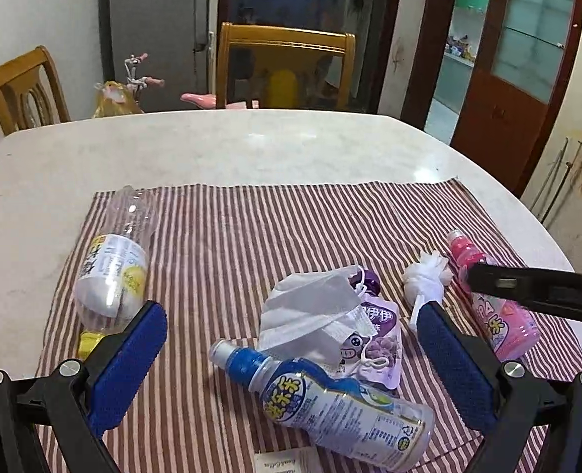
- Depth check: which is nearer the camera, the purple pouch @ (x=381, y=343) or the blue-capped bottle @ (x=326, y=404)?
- the blue-capped bottle
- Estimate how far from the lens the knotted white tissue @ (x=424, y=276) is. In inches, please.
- 12.2 in
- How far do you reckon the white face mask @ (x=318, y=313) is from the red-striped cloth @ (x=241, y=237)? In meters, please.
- 0.150 m
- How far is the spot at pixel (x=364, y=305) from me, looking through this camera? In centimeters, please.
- 28.2 cm
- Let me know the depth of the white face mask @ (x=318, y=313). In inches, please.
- 10.2 in
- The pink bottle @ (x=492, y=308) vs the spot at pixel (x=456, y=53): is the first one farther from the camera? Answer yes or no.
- no
